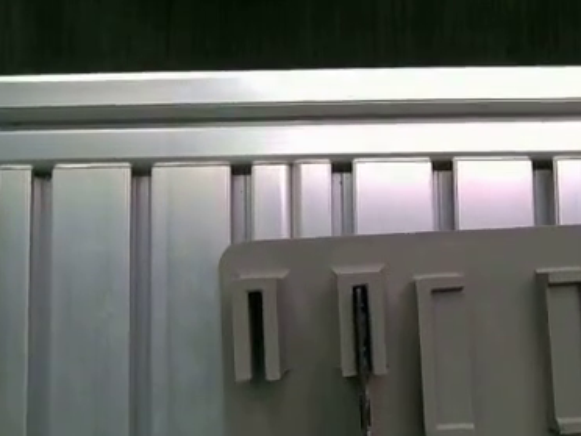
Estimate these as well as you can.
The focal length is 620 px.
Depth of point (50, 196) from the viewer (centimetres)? 25.2 cm
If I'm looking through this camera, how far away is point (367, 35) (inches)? 40.8 in
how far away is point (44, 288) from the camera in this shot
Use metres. 0.245 m
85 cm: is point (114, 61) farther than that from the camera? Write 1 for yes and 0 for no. 1
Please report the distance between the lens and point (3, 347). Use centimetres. 24.3 cm
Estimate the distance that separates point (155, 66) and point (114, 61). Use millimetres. 70 mm
